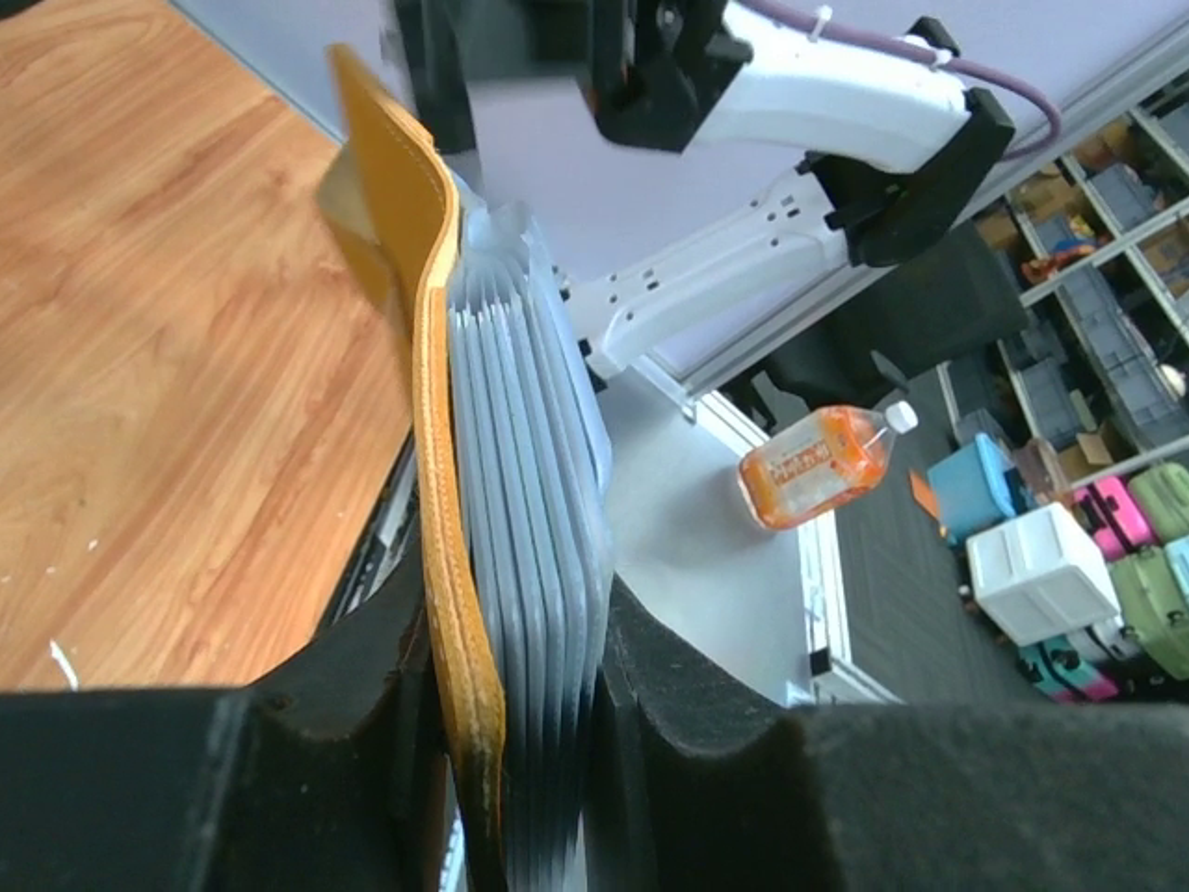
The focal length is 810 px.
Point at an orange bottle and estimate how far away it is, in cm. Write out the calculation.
Position in the image: (816, 465)
Edges: (746, 499), (915, 414)
Size in pixels = √((915 - 746)² + (499 - 414)²) = 189 px
Real size ≈ 20.4 cm
Depth = focal length × real size / size in pixels = 810 × 20.4 / 189 = 87.4 cm
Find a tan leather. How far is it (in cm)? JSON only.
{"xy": [389, 194], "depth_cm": 13.6}
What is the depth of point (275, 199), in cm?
68.0
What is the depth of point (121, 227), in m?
0.562
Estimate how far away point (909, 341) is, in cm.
244.0
